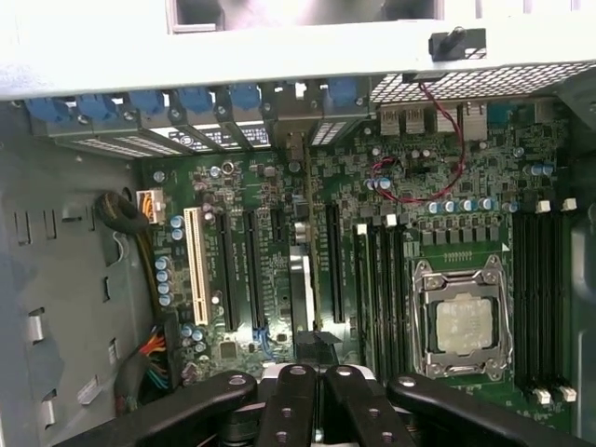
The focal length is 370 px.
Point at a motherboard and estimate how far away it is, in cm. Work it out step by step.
Location: (443, 288)
Edge pixels: (155, 266), (567, 266)
Span in the image = 567 - 155 = 412 px
True span ≈ 31.6 cm
Distance from the camera = focal length * true span / span in the image = 370 * 31.6 / 412 = 28.4 cm
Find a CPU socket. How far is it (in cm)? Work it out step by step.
Location: (460, 312)
Edge pixels: (458, 271), (463, 373)
Span in the image = sqrt((463 - 458)^2 + (373 - 271)^2) = 102 px
True span ≈ 8.2 cm
Distance from the camera = focal length * true span / span in the image = 370 * 8.2 / 102 = 29.7 cm
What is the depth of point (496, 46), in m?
0.123
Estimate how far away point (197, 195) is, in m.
0.272
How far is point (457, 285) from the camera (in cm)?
27.9
